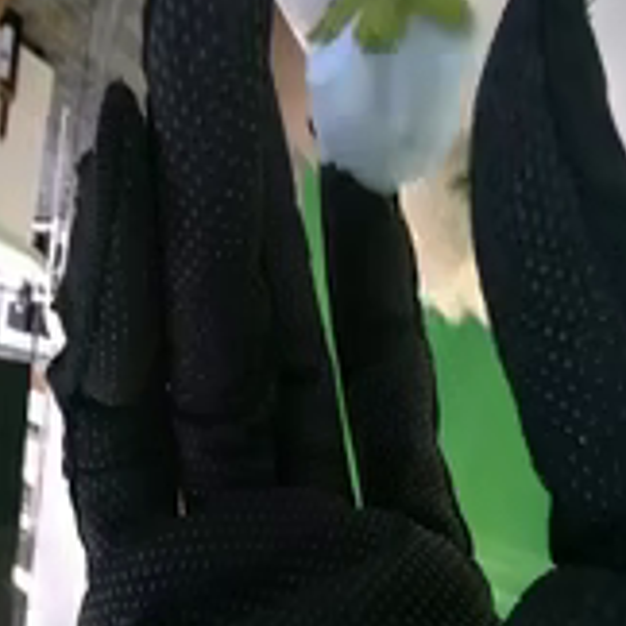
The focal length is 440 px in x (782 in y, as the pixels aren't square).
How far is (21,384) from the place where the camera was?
0.691 metres

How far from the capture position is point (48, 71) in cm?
193.5

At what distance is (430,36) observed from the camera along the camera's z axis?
10.5 cm

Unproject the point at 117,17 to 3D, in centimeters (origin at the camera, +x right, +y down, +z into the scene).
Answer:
(-83.9, -71.5, 179.4)

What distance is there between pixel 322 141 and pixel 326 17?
0.023m

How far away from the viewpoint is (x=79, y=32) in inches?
73.24

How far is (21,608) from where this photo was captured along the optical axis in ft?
10.819

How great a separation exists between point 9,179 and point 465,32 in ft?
7.042

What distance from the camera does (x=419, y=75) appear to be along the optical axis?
10.4 cm

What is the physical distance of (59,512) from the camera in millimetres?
3095

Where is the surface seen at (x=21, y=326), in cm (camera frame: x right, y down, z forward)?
(-301.0, 7.9, 425.6)

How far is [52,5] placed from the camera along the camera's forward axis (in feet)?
5.691

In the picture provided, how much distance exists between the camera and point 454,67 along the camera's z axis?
0.353 feet

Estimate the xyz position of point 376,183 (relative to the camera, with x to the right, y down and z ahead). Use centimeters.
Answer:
(1.5, -1.8, 10.9)
